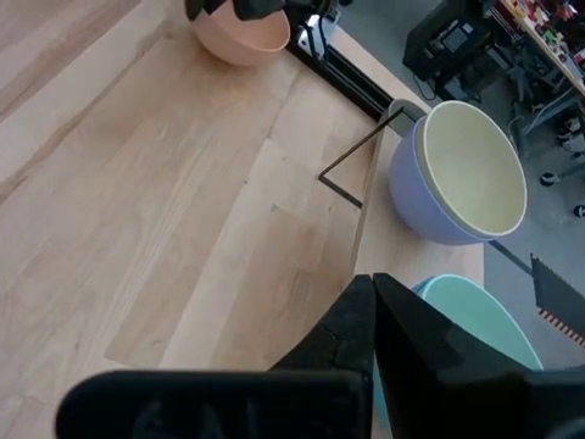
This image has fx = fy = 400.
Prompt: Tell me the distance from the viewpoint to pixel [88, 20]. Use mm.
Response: about 510 mm

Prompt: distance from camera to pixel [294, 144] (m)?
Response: about 0.615 m

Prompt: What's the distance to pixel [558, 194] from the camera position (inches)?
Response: about 135.2 in

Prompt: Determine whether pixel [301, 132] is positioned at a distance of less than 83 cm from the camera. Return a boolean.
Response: true

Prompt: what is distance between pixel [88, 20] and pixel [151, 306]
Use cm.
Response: about 36.5 cm

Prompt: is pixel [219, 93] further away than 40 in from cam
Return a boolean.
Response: false

